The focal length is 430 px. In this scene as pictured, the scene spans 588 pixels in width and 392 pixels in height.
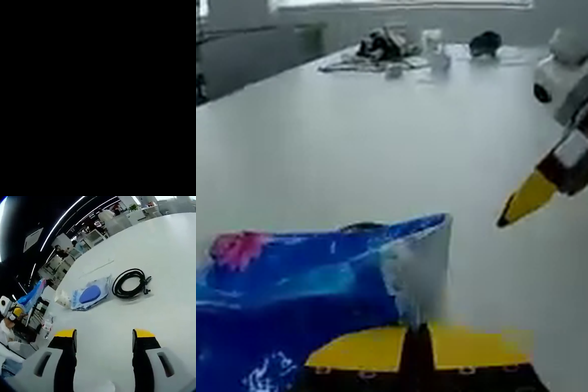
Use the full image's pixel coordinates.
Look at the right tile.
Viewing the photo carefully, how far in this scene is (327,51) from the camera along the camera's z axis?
2.588m

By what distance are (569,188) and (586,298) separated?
0.401 feet

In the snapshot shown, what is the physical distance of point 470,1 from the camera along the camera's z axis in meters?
2.139

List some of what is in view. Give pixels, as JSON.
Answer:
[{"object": "blue plastic bag", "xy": [267, 312]}]

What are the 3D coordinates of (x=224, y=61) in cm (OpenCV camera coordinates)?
(-65.3, -50.0, 149.1)

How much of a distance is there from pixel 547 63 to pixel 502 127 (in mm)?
459

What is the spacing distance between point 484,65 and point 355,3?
137.6cm

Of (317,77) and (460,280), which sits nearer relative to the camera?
(460,280)

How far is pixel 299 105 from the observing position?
3.543ft

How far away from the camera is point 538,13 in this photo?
2006 mm

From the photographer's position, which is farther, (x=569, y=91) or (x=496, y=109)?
(x=496, y=109)

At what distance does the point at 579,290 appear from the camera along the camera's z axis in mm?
408

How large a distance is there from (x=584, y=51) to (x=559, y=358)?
289 mm

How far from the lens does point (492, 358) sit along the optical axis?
0.313 ft

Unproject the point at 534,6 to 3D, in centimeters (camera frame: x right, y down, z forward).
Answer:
(75.8, -99.2, 200.1)

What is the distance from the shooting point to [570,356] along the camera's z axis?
33.5 centimetres

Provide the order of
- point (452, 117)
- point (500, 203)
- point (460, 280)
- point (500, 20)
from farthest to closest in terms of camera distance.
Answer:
point (500, 20) → point (452, 117) → point (500, 203) → point (460, 280)

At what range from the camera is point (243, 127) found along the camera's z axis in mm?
944
